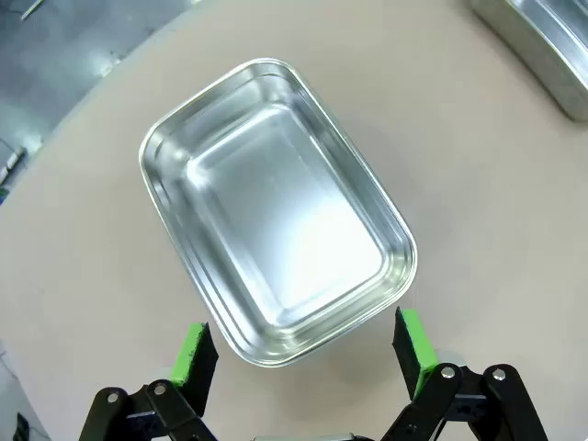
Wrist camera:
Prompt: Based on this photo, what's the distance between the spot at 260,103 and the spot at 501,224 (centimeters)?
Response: 22.0

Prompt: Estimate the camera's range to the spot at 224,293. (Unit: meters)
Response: 0.232

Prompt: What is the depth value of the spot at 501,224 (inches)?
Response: 9.1

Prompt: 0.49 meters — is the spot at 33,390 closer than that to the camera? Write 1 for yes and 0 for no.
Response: 1

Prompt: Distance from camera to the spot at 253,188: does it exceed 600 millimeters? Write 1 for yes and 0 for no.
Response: 0

